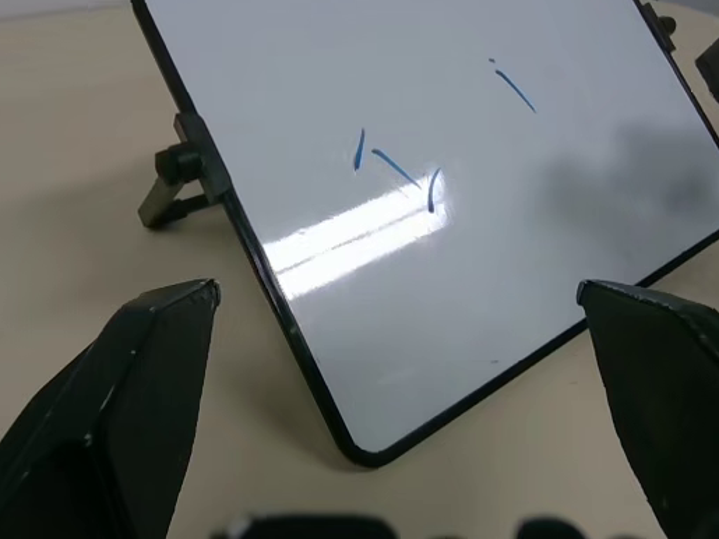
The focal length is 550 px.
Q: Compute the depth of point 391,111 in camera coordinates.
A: 231 millimetres
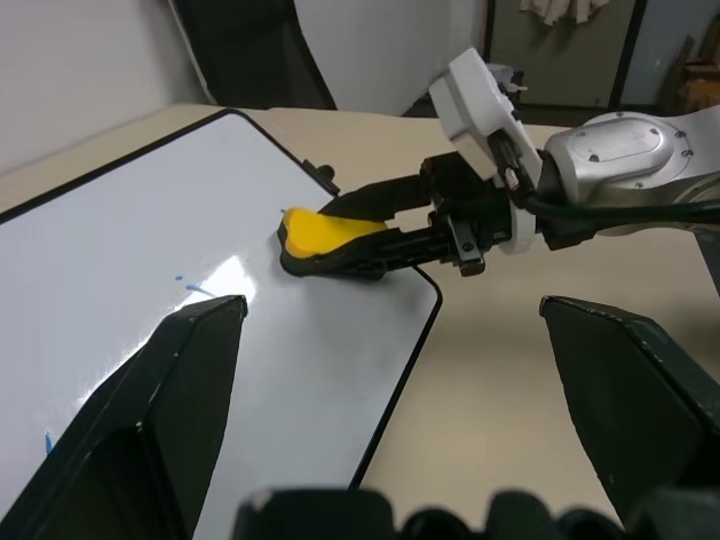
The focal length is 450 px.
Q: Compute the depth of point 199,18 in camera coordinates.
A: 804 millimetres
